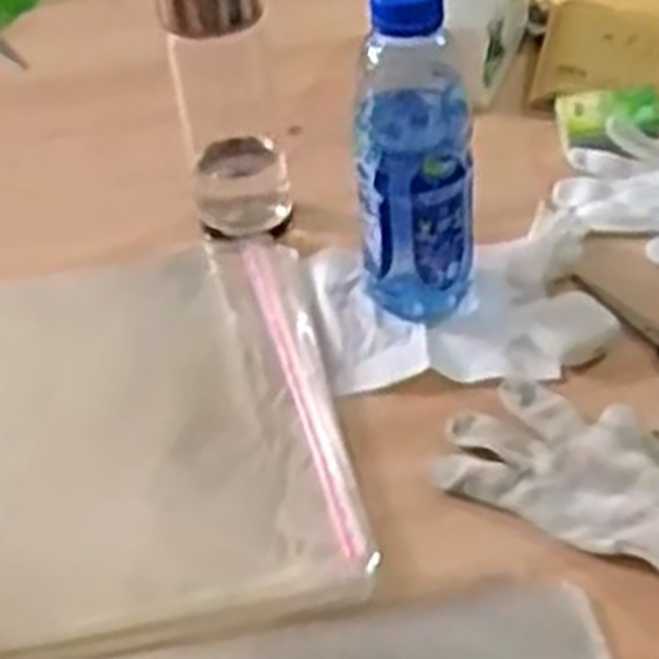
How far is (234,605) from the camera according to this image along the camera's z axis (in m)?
0.621

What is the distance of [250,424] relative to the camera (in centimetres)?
72.1

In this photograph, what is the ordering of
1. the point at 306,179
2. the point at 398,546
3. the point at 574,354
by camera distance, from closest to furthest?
the point at 398,546, the point at 574,354, the point at 306,179

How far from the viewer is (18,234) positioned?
0.925m

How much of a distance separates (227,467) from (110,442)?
7.5 cm

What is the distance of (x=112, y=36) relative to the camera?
3.630 feet

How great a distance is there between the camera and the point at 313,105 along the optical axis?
3.197 feet

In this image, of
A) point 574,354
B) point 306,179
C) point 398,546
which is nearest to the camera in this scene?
point 398,546

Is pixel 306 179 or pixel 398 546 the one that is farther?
pixel 306 179

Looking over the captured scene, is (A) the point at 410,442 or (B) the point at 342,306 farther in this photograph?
(B) the point at 342,306

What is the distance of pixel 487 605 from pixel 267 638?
11.3 centimetres

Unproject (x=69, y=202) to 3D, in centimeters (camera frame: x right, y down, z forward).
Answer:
(-19.2, -9.2, 95.0)

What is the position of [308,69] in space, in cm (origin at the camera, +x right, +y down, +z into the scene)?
(-1.5, -19.7, 98.5)

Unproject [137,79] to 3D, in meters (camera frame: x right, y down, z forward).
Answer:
(-0.156, -0.202, 1.058)

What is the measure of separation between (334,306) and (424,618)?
0.250 m

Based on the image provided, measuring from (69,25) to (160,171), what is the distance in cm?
21.5

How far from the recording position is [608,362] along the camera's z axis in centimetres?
74.4

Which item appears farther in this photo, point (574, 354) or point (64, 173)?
point (64, 173)

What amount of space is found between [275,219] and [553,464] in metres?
0.293

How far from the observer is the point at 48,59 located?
42.76 inches

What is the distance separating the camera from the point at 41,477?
70.3cm

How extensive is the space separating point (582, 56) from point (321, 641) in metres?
0.572

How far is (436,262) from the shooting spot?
761mm
